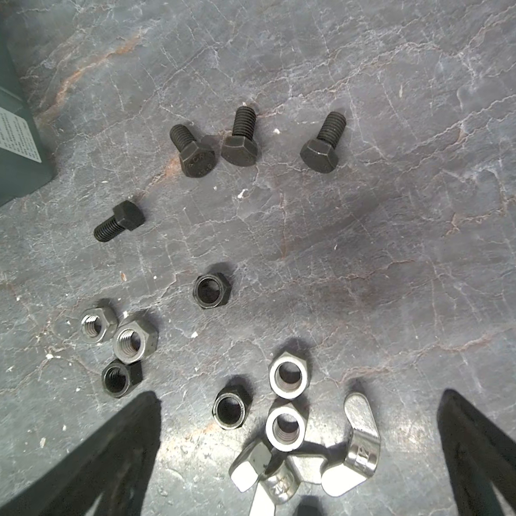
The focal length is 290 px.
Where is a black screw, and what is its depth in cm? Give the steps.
Location: (198, 160)
Endpoints: (185, 126), (203, 175)
Apparent size = √((203 - 185)² + (175 - 126)²) = 52 px
Real size ≈ 3.4 cm
Depth = focal length × real size / apparent size = 290 × 3.4 / 52 = 19.0 cm
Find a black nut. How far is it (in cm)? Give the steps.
Location: (121, 375)
Endpoints: (110, 363), (133, 388)
Apparent size = √((133 - 110)² + (388 - 363)²) = 34 px
Real size ≈ 2.2 cm
Depth = focal length × real size / apparent size = 290 × 2.2 / 34 = 18.8 cm
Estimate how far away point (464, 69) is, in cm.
18.8
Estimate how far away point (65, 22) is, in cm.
23.1
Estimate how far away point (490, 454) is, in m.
0.070
